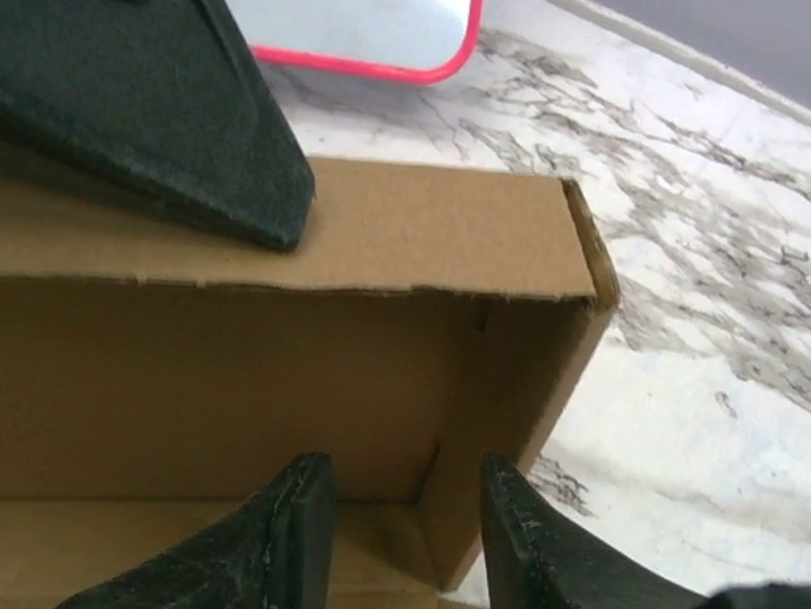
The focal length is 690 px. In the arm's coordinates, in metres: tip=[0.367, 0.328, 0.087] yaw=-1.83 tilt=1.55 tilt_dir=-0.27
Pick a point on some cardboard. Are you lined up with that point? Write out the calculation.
Cardboard: pixel (49, 369)
Spot straight below the gripper: (405, 469)
Gap right in the image ≈ -0.081 m
Gap up in the image ≈ 0.019 m
Image right, in the arm's axes = (cos(yaw), sin(yaw)) = (cos(-1.83), sin(-1.83)) = (-0.256, -0.967)
Image up, in the arm's axes = (-sin(yaw), cos(yaw)) = (0.967, -0.256)
Move = gap right × image right + gap up × image up = -0.081 × (-0.256, -0.967) + 0.019 × (0.967, -0.256) = (0.039, 0.073) m
Goal = tip + move = (0.367, 0.328) + (0.039, 0.073) = (0.406, 0.401) m
Distance to move = √(0.039² + 0.073²) = 0.083 m
Lined up (within 0.02 m)? 0.083 ≥ 0.02, so no
